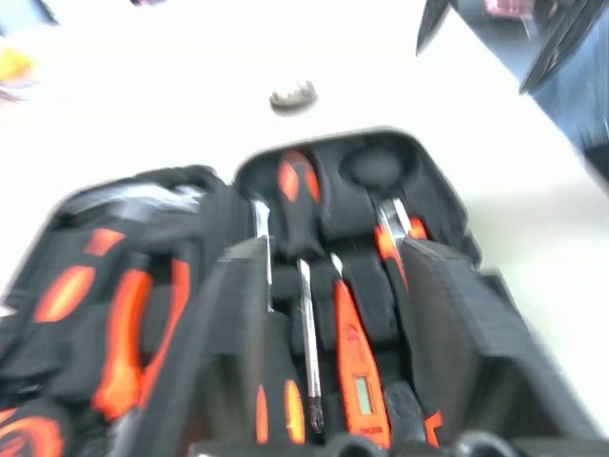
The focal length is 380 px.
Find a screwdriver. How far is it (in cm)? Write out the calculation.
Pixel: (358, 373)
Endpoints: (337, 355), (370, 348)
Size in pixels = √((370 - 337)² + (355 - 348)²) = 34 px
Actual size ≈ 1.7 cm
Distance from the camera = focal length × actual size / size in pixels = 380 × 1.7 / 34 = 19.0 cm
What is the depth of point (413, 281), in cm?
9.5
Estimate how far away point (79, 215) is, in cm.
27.6
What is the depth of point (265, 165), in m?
0.28
